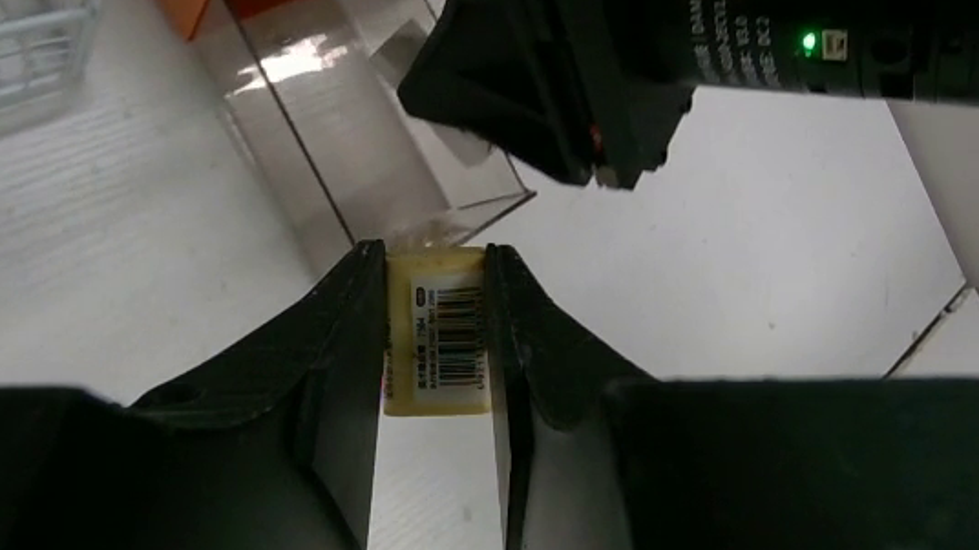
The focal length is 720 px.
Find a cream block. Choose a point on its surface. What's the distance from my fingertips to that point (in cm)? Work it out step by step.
Where the fingertips would meet: at (433, 258), depth: about 14.9 cm
Cream block: at (435, 353), depth: about 13.8 cm
Forward = object depth - fingertip depth = 13.8 - 14.9 = -1.1 cm
Right of the fingertips: about 0.1 cm
Down from the fingertips: about 1.7 cm
Total distance = sqrt(forward^2 + right^2 + down^2) = sqrt((-1.1)^2 + 0.1^2 + 1.7^2) = 2.0 cm
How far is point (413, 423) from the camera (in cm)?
32.3
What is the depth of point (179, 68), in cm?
30.3
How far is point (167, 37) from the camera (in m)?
0.303
